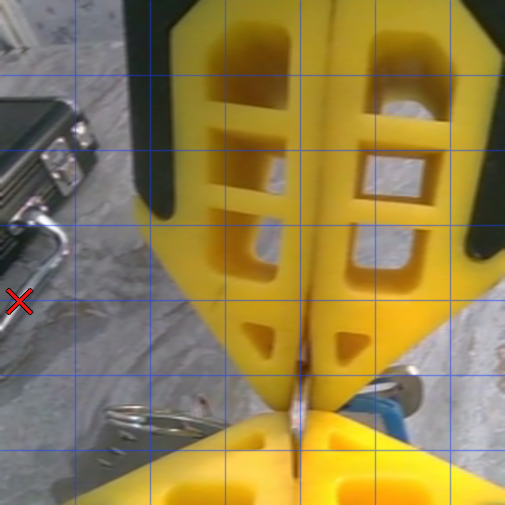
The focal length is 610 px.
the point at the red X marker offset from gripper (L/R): 179 mm left
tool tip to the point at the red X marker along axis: 265 mm
